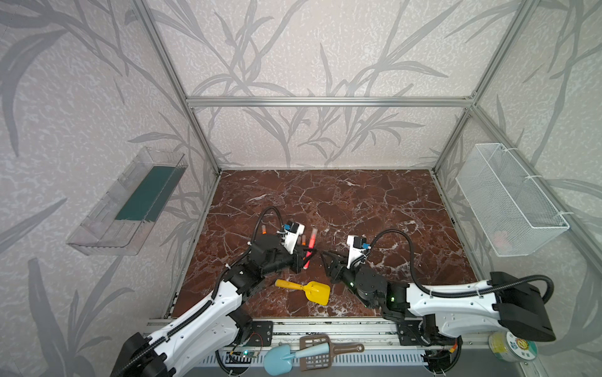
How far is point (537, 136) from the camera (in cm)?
72.0
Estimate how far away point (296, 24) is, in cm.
77.8
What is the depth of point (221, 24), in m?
0.774
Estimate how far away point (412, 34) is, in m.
0.804
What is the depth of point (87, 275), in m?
0.577
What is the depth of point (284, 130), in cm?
110.3
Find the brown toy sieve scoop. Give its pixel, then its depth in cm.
(324, 361), 71.1 cm
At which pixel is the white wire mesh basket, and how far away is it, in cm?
(514, 210), 64.6 cm
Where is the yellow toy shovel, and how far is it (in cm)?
(317, 292), 82.4 cm
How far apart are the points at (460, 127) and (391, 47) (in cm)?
49.7
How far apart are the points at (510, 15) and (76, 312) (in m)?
1.501
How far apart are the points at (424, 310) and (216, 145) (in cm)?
109.7
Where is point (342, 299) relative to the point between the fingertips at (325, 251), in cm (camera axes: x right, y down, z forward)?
6.4, 19.7, 9.6
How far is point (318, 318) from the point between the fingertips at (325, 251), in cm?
25.4
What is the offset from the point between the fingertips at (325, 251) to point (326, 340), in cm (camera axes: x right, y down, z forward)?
0.3, 27.8, -0.4
